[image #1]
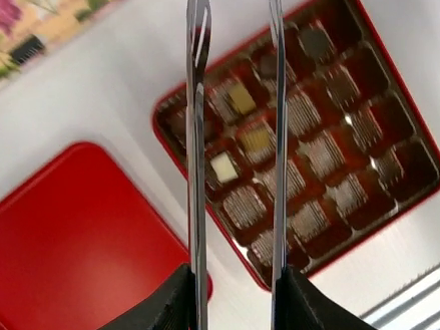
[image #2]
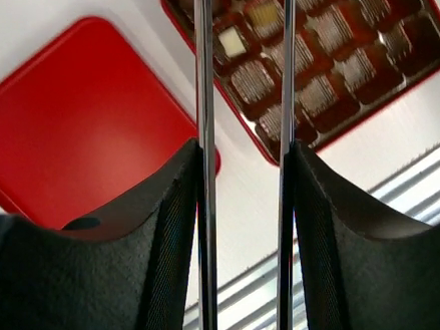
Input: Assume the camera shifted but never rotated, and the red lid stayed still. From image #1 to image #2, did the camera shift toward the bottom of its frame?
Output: yes
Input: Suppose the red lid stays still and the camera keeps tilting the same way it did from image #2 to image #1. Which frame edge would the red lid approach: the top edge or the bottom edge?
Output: the bottom edge
